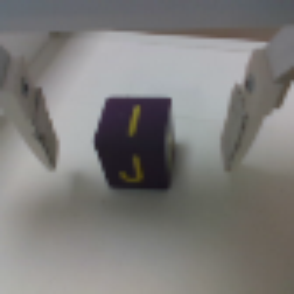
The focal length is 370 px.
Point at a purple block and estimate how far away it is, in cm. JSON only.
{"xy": [141, 138], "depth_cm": 15.6}
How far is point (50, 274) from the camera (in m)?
0.158
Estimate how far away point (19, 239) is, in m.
0.171
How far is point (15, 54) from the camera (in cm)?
25.9
